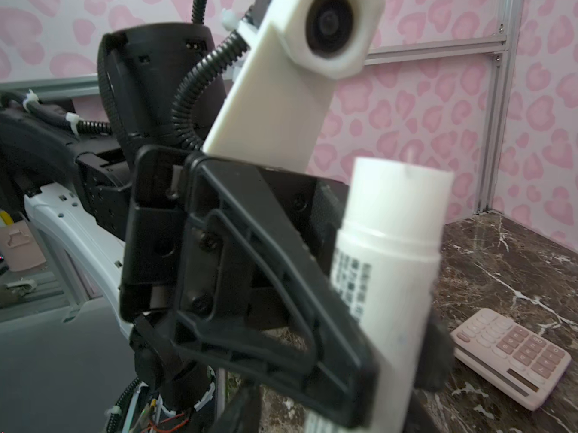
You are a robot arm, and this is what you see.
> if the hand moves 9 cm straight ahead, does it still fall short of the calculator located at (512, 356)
yes
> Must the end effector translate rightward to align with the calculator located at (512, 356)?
yes
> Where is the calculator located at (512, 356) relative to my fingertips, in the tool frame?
right: 25.5 cm; down: 25.2 cm; forward: 19.2 cm
